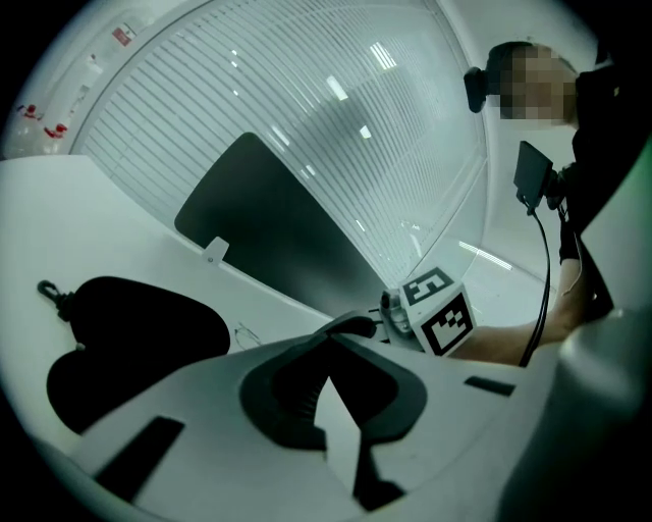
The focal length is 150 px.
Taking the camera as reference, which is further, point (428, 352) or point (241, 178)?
point (241, 178)

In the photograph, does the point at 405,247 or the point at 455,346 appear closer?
the point at 455,346

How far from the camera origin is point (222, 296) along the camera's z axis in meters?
0.234

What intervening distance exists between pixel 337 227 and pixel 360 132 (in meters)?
0.277

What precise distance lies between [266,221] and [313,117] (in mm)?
266

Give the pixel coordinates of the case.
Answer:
(133,337)

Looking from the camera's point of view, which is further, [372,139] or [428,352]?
[372,139]

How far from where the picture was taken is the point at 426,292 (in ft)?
0.449

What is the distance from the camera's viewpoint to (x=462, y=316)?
11.0 centimetres

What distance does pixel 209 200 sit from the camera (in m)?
0.229

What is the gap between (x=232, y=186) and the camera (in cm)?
23.8

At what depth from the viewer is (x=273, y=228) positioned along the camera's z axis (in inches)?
12.26

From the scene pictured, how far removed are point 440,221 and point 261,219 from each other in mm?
860

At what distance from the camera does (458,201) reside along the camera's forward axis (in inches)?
28.49

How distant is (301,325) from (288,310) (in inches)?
2.01

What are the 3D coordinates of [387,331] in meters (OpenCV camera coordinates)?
(0.069, 0.079, 0.156)

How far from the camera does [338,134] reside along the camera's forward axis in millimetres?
322

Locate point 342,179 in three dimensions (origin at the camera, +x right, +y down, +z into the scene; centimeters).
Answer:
(4.6, -22.0, 38.9)
